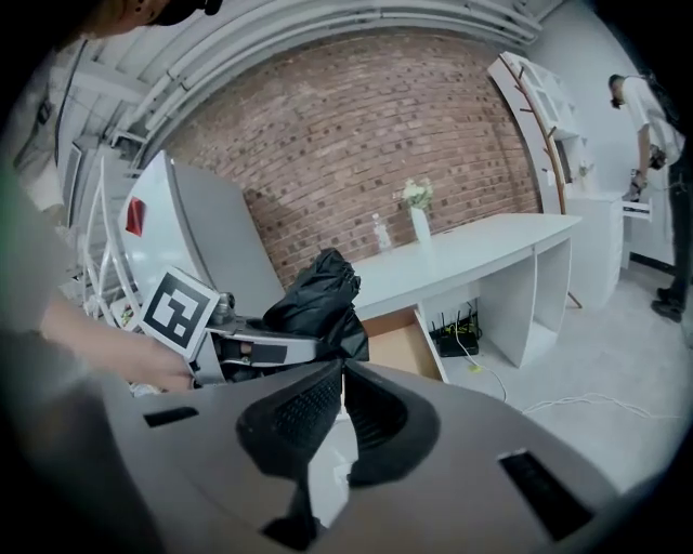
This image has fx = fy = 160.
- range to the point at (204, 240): 48.6 centimetres
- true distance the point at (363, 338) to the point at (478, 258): 45.7 centimetres
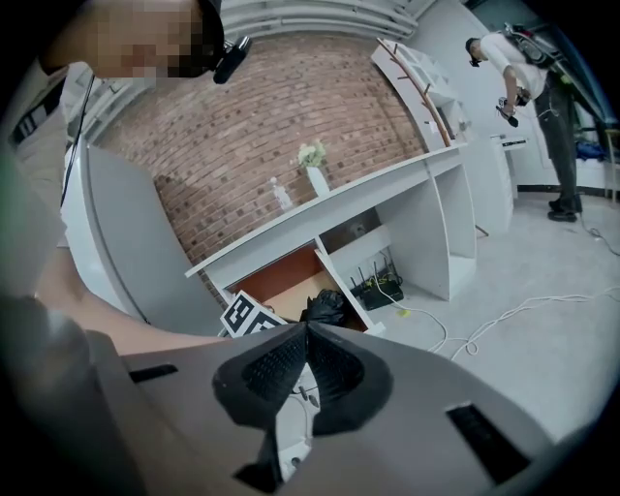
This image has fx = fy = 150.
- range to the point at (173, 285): 52.4 centimetres
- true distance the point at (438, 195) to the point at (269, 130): 98.1 centimetres
